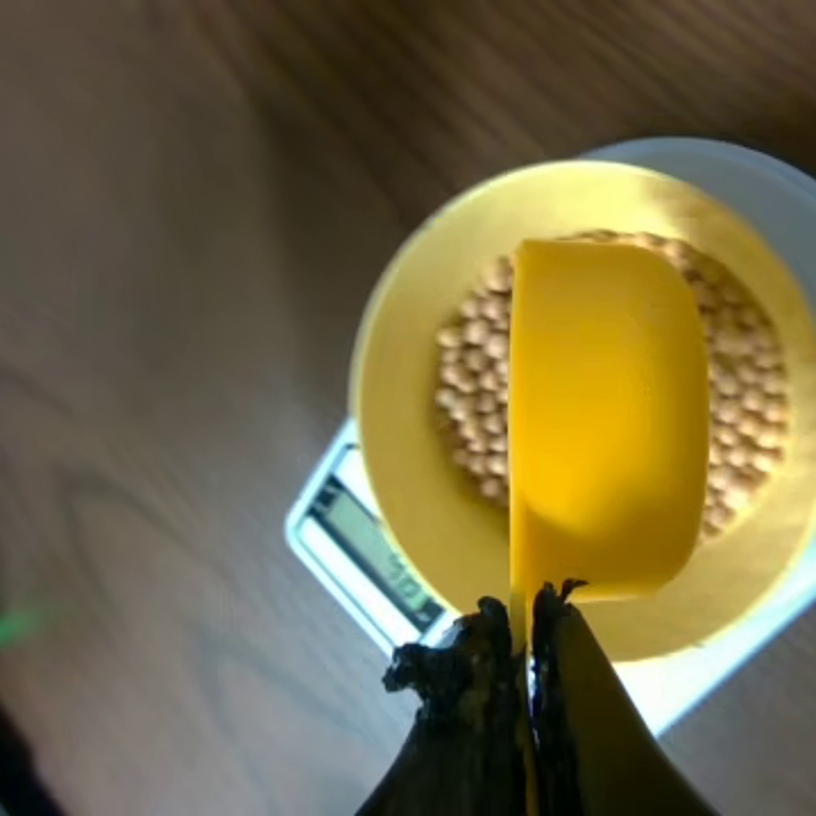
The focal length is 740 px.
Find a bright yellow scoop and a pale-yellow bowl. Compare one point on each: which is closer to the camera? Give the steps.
Bright yellow scoop: at (610, 384), depth ≈ 11.4 cm
Pale-yellow bowl: at (556, 200), depth ≈ 18.1 cm
Compare the depths: 11.4 < 18.1
Closer to the camera: bright yellow scoop
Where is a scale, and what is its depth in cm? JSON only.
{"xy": [812, 227], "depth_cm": 18.4}
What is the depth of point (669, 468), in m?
0.115
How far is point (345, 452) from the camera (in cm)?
27.4
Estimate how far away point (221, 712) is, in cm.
34.4
